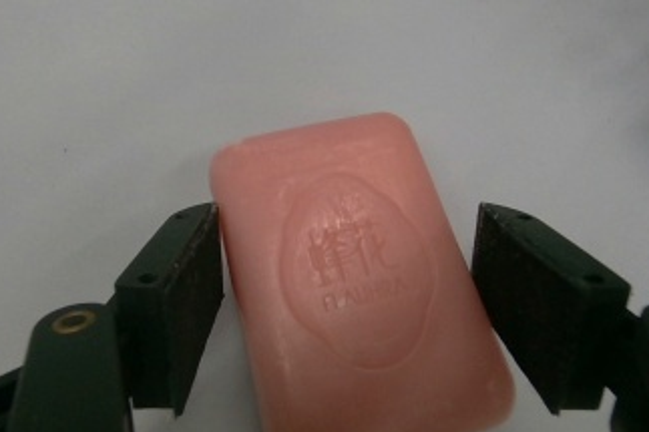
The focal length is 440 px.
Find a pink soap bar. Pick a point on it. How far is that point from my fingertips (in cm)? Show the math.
Where the fingertips would meet: pixel (338, 238), depth ≈ 11.4 cm
Pink soap bar: pixel (380, 368), depth ≈ 7.7 cm
Ahead = object depth − fingertip depth = 7.7 − 11.4 = -3.7 cm
Right of the fingertips ≈ 0.4 cm
Down from the fingertips ≈ 2.1 cm
Straight-line distance = √(ahead² + right² + down²) = √((-3.7)² + 0.4² + 2.1²) = 4.3 cm
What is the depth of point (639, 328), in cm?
6.1
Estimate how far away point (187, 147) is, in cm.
13.5
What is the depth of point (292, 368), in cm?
7.6
